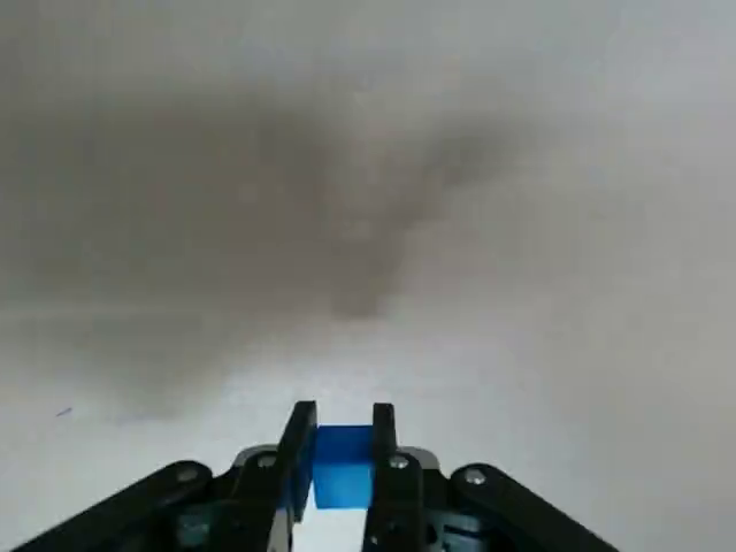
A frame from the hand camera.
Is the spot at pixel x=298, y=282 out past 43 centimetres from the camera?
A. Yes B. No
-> B
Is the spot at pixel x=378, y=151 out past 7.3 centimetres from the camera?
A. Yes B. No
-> A
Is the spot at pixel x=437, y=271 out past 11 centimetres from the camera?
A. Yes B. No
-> A
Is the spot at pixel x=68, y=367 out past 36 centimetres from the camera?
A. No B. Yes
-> A
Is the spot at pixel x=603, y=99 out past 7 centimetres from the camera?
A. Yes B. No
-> A
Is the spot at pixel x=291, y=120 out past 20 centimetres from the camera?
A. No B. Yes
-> A
